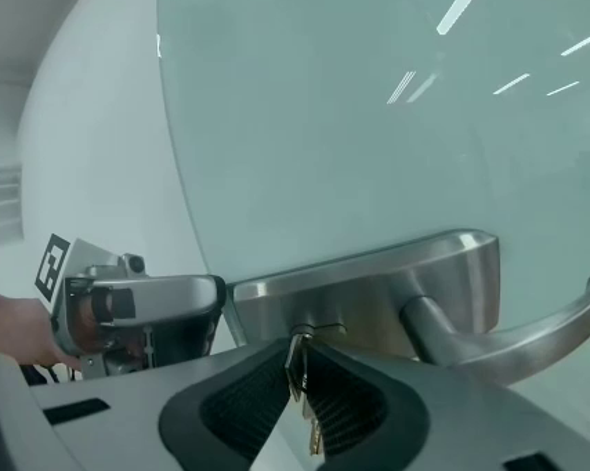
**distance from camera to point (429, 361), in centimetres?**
Measured from the camera, point (429, 361) is 9.5 centimeters away.

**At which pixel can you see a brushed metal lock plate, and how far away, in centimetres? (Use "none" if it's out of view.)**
(375, 287), 12.1 centimeters

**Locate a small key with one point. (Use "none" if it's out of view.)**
(299, 365)

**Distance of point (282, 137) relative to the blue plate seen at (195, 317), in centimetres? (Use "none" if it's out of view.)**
none

